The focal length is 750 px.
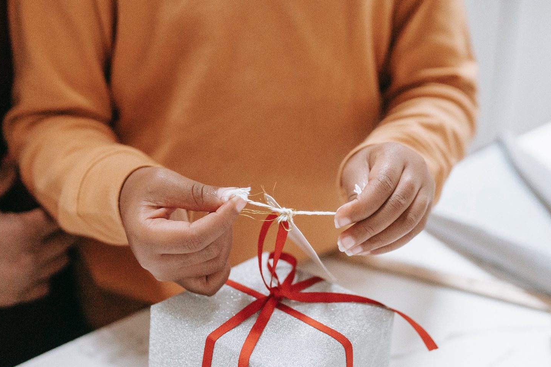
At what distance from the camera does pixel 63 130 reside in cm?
75

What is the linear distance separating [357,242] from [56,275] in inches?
20.0

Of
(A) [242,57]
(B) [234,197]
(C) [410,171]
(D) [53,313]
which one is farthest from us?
(D) [53,313]

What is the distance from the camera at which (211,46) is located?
0.78 m

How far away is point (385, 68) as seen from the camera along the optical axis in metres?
0.94

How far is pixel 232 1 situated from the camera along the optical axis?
77 cm

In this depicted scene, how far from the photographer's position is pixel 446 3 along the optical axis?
89 centimetres

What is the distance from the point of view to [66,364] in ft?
2.39

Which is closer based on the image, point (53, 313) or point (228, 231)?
point (228, 231)

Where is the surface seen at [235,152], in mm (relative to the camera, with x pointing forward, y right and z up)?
(815, -43, 34)

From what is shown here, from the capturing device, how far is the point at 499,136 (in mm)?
1131

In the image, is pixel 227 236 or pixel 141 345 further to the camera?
pixel 141 345

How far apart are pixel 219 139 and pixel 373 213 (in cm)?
24

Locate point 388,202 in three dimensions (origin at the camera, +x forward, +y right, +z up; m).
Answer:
(0.63, 0.10, -0.02)

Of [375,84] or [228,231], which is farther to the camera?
[375,84]

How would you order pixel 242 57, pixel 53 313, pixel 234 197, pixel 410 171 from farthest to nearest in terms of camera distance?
pixel 53 313
pixel 242 57
pixel 410 171
pixel 234 197

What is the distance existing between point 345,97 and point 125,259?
1.02ft

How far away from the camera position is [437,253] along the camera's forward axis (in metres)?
0.92

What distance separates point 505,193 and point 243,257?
1.32 ft

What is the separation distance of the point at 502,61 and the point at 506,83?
79mm

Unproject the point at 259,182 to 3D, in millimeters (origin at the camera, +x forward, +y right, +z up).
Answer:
(831, -17, 1)

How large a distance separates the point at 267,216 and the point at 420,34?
33 cm

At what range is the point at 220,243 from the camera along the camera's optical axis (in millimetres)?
587
